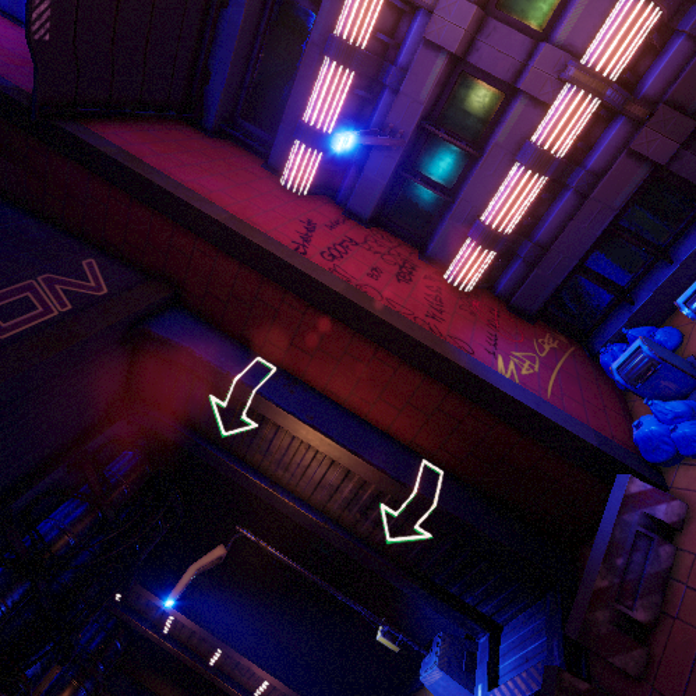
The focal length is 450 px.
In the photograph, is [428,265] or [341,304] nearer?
[341,304]

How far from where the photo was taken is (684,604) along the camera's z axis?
614cm

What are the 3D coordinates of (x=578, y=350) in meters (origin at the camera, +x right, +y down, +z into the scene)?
(5.57, 0.03, 10.72)

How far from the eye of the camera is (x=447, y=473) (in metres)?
8.88

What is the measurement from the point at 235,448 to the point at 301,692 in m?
8.22

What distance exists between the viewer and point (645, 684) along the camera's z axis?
612cm

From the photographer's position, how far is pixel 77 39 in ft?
25.1

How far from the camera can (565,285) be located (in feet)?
35.0

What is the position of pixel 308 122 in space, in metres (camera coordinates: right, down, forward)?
(-0.89, -5.18, 9.82)

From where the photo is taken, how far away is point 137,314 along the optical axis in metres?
8.16

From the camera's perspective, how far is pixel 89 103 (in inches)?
342

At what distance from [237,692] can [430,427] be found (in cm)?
1158

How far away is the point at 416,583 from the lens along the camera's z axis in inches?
368

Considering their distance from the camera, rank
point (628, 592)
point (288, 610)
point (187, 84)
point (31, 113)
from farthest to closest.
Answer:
point (288, 610)
point (187, 84)
point (31, 113)
point (628, 592)

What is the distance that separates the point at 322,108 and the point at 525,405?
7508 mm

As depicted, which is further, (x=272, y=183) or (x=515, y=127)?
(x=272, y=183)

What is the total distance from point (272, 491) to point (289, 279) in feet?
14.8

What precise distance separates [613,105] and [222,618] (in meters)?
16.1

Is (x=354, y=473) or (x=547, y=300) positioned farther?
(x=547, y=300)

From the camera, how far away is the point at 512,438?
26.6ft

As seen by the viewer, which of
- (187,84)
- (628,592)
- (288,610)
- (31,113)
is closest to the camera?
(628,592)

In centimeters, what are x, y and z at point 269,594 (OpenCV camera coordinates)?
(-211, 667, 1283)

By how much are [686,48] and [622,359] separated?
19.3 ft
